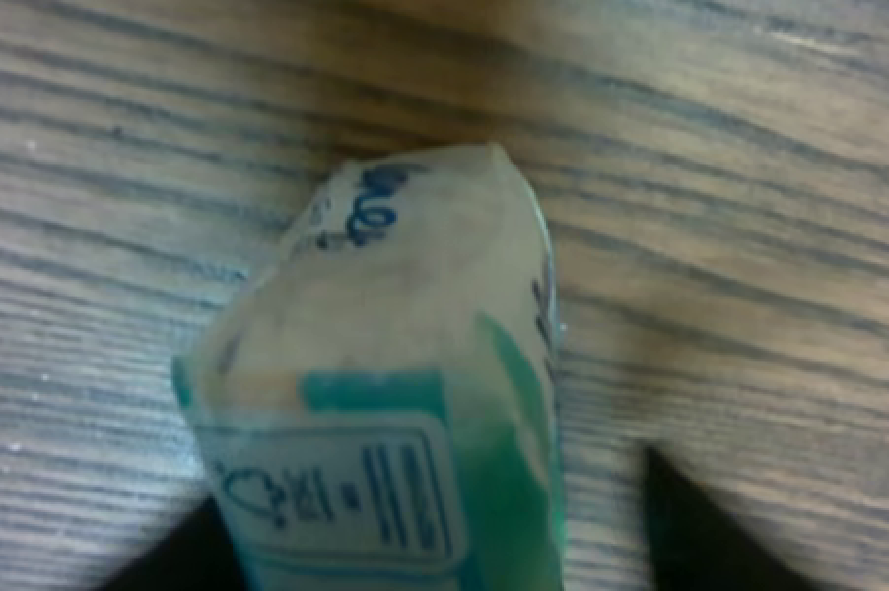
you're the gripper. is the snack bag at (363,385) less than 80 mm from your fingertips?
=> Yes
